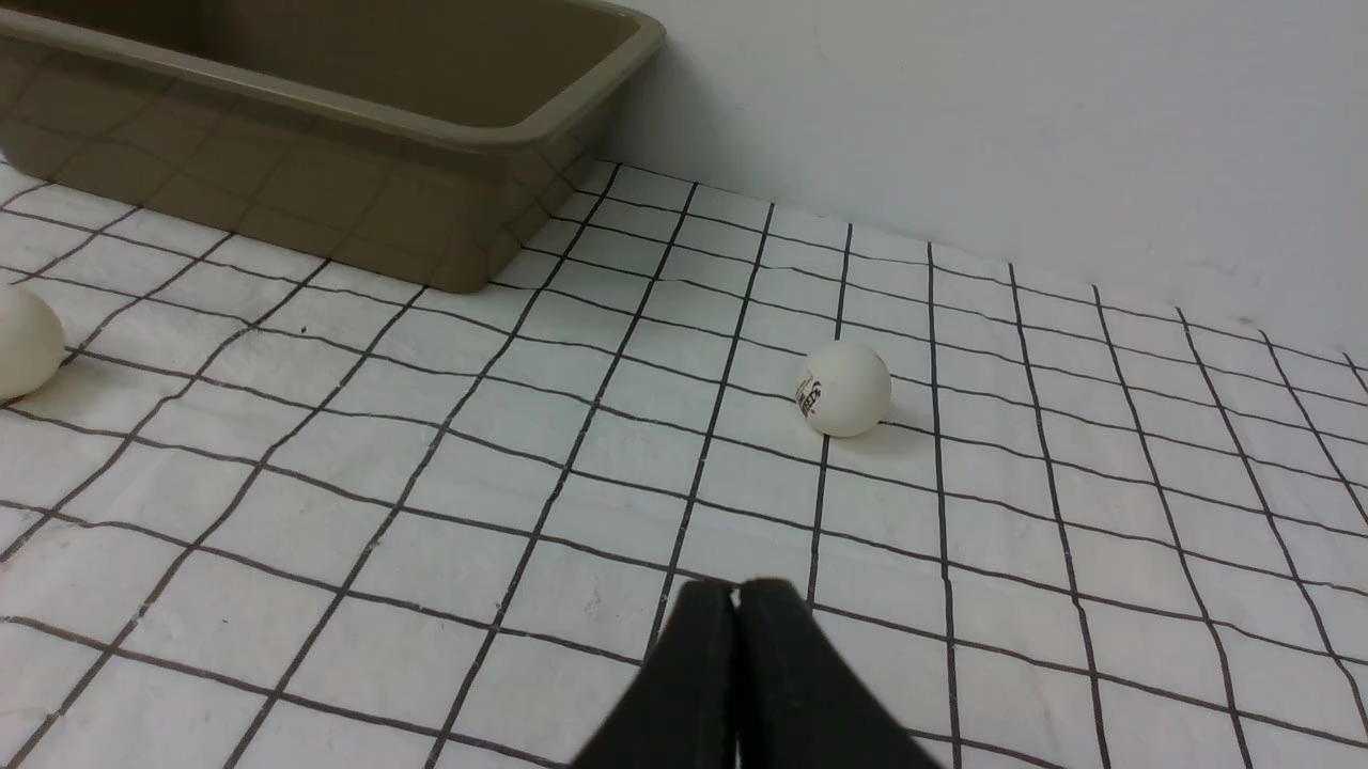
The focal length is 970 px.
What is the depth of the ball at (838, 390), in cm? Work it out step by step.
Real size ≈ 4.0 cm
Opposite edges: (800, 410), (886, 367)
Size in the image = √((886 - 800)² + (410 - 367)²) = 96 px
Depth = focal length · real size / size in the image = 970 · 4.0 / 96 = 40.4 cm
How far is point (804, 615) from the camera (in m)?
0.104
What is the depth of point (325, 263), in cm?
44.6
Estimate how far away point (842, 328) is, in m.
0.481
